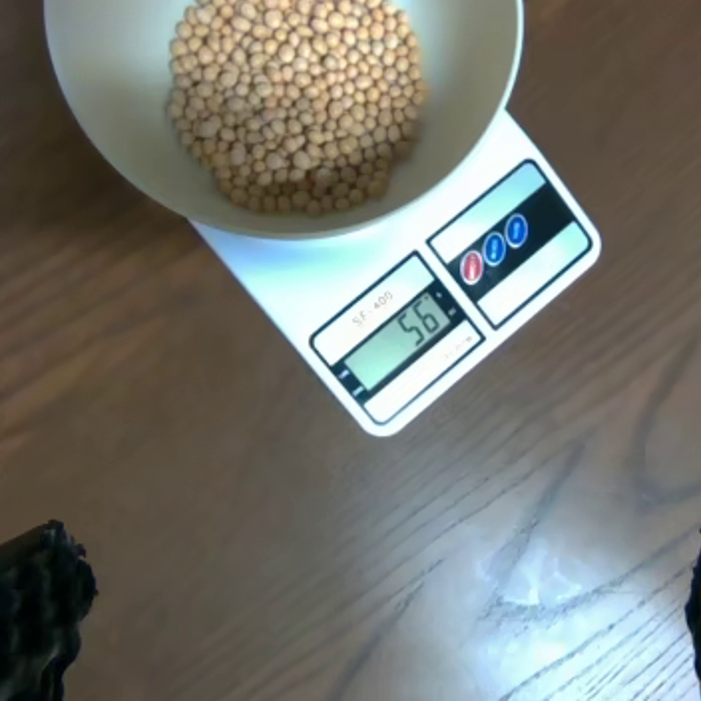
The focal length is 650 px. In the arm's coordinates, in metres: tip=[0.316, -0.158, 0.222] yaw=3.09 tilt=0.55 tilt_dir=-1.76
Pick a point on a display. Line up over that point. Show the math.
Display: pixel (419, 323)
Where the gripper would land: (352, 450)
Error right in the picture ≈ 0.030 m
Error up in the picture ≈ 0.062 m
Picture right, in the arm's axes = (cos(yaw), sin(yaw)) = (cos(3.09), sin(3.09)) = (-0.999, 0.052)
Picture up, in the arm's axes = (-sin(yaw), cos(yaw)) = (-0.052, -0.999)
Move = error right × picture right + error up × picture up = 0.030 × (-0.999, 0.052) + 0.062 × (-0.052, -0.999) = (-0.033, -0.060) m
Target = tip + move = (0.316, -0.158) + (-0.033, -0.060) = (0.283, -0.218) m
Length of the move = √((-0.033)² + (-0.060)²) = 0.068 m
Lined up before the move (within 0.02 m)? 0.068 ≥ 0.02, so no
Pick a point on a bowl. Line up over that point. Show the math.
Bowl: pixel (108, 20)
Where the gripper would land: (352, 450)
Error right in the picture ≈ -0.100 m
Error up in the picture ≈ 0.170 m
Picture right, in the arm's axes = (cos(yaw), sin(yaw)) = (cos(3.09), sin(3.09)) = (-0.999, 0.052)
Picture up, in the arm's axes = (-sin(yaw), cos(yaw)) = (-0.052, -0.999)
Move = error right × picture right + error up × picture up = -0.100 × (-0.999, 0.052) + 0.170 × (-0.052, -0.999) = (0.091, -0.175) m
Target = tip + move = (0.316, -0.158) + (0.091, -0.175) = (0.407, -0.333) m
Length of the move = √(0.091² + (-0.175)²) = 0.197 m
Lined up before the move (within 0.02 m)? 0.197 ≥ 0.02, so no
